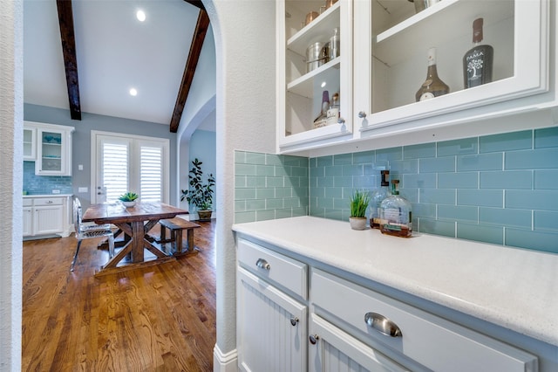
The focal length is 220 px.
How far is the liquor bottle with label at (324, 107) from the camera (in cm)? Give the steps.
Edges: (326, 90), (318, 127)
Physical size: about 22.1 cm
Size in pixels = sqrt((326 - 318)^2 + (127 - 90)^2) = 38 px
Depth = focal length * physical size / size in pixels = 220 * 22.1 / 38 = 127.9 cm
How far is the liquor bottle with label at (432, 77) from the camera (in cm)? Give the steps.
Edges: (432, 47), (432, 98)
Physical size: about 20.1 cm
Size in pixels = 98 - 47 = 51 px
Depth = focal length * physical size / size in pixels = 220 * 20.1 / 51 = 86.7 cm
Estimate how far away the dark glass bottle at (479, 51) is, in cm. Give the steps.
Edges: (478, 17), (478, 85)
Physical size: about 23.4 cm
Size in pixels = 85 - 17 = 68 px
Depth = focal length * physical size / size in pixels = 220 * 23.4 / 68 = 75.7 cm
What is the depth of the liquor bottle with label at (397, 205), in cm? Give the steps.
Edges: (394, 179), (396, 236)
Physical size: about 25.8 cm
Size in pixels = sqrt((396 - 394)^2 + (236 - 179)^2) = 57 px
Depth = focal length * physical size / size in pixels = 220 * 25.8 / 57 = 99.6 cm
